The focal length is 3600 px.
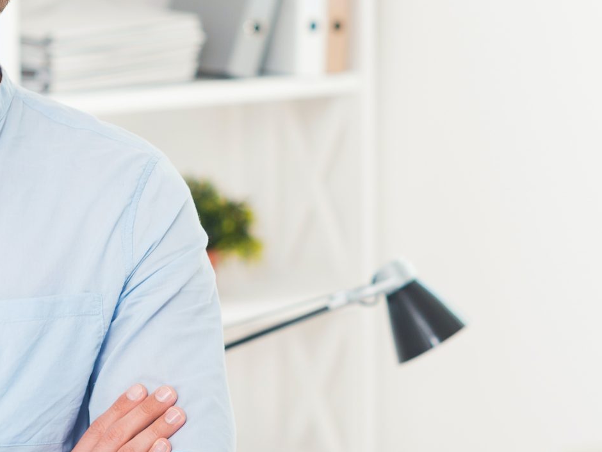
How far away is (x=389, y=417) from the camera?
748 centimetres

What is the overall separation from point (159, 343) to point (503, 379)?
3.71 metres

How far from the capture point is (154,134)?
7.39m

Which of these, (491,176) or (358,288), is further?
(491,176)

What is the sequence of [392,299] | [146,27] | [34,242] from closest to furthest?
[34,242]
[392,299]
[146,27]

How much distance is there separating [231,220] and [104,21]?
525 mm

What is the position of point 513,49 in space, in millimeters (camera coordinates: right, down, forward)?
(402, -334, 6800)

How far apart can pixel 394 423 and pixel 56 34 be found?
141 cm

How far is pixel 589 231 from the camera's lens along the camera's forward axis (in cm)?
659

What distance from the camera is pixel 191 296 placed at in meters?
3.33

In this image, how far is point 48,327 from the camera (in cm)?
321

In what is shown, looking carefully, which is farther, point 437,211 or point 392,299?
point 437,211

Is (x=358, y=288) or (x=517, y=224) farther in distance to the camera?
(x=517, y=224)

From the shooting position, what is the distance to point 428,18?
7.13m

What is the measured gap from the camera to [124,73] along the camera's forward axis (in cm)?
669

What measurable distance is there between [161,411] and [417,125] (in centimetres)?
403

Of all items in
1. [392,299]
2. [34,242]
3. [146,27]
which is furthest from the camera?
[146,27]

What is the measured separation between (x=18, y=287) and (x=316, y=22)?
385 cm

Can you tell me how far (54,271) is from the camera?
324 cm

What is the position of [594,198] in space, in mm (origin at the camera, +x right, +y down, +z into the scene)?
(536, -50, 6567)

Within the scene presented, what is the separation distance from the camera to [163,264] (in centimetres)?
331

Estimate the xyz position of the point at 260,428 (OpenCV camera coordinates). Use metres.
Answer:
(-0.09, 0.43, 7.73)

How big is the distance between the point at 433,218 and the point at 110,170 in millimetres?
3869
